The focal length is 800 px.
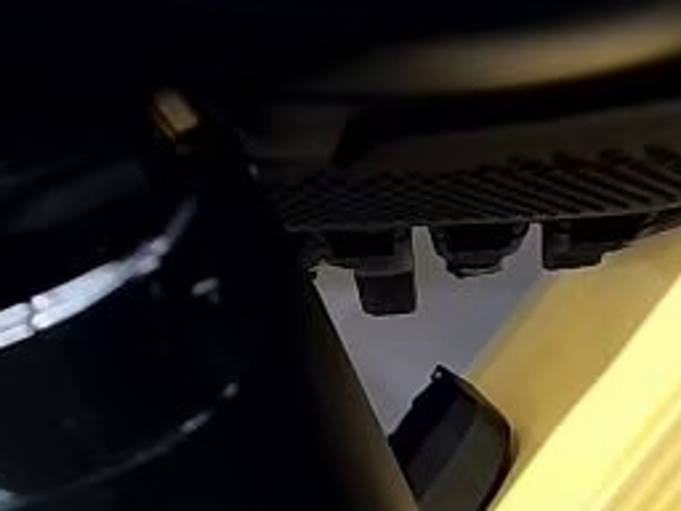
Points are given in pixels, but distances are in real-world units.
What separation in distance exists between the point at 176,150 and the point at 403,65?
0.055ft

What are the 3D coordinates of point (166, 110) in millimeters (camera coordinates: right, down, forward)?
(-12, -10, 61)

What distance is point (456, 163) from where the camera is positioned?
0.070 meters

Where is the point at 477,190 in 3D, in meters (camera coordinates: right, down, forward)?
(0.012, -0.006, 0.074)

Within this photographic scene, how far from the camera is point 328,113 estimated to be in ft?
0.203

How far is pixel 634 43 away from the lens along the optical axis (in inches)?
2.26

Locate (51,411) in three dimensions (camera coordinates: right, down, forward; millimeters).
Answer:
(-20, 11, 57)

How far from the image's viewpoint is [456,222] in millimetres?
81

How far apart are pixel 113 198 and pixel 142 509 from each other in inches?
0.88

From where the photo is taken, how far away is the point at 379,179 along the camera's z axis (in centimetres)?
7.2

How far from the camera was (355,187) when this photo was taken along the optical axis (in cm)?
7.3

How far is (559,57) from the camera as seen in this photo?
0.058 m

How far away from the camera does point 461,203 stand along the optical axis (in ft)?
0.252

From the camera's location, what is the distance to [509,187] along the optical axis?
0.074 meters
